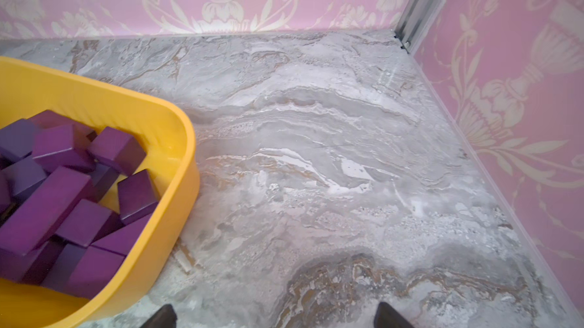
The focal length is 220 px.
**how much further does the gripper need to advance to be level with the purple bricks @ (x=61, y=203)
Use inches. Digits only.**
3.2

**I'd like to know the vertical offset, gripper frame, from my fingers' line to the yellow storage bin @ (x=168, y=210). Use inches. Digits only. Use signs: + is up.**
+0.5

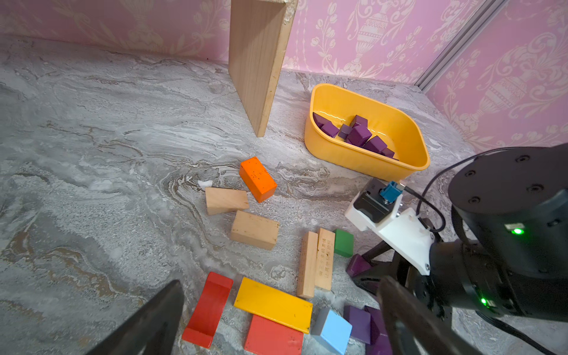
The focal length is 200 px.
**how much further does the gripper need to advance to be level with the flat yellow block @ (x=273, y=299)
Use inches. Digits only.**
3.3

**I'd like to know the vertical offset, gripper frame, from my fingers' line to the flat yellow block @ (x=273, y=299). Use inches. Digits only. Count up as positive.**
-5.5

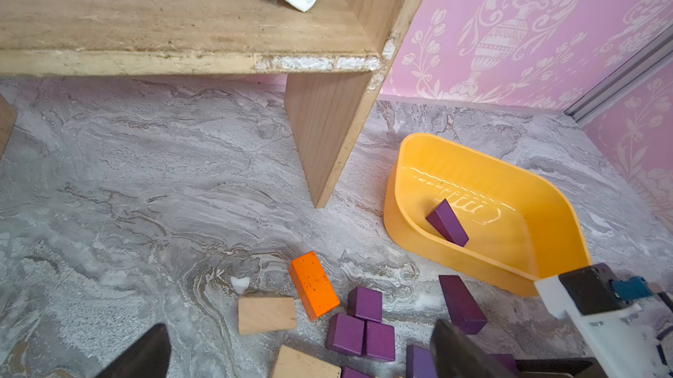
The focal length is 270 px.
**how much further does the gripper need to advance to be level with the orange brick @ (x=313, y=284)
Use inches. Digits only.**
5.7

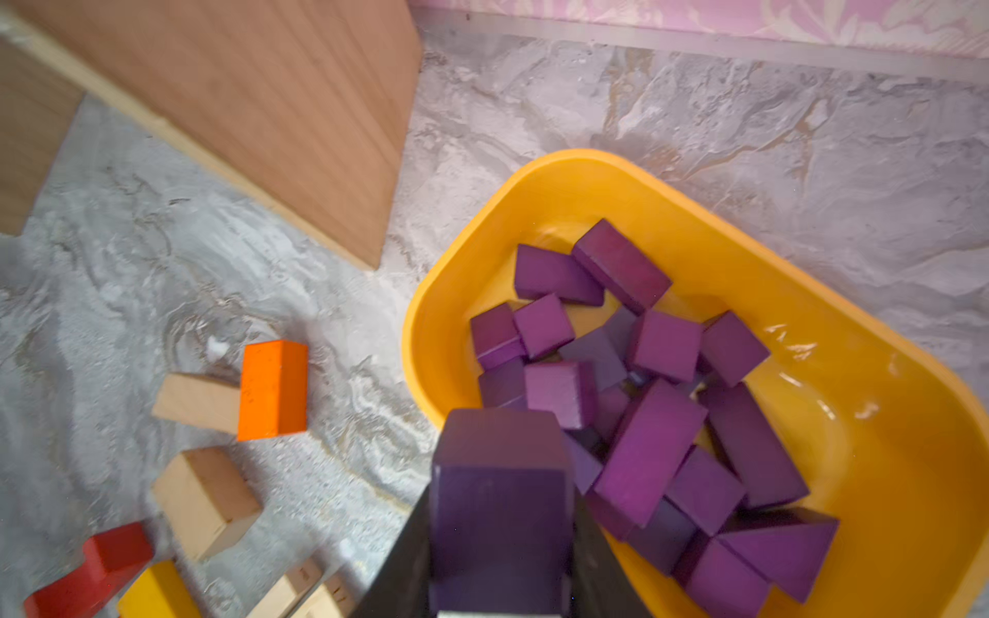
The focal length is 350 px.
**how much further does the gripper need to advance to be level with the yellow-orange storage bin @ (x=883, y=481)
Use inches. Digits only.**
2.2

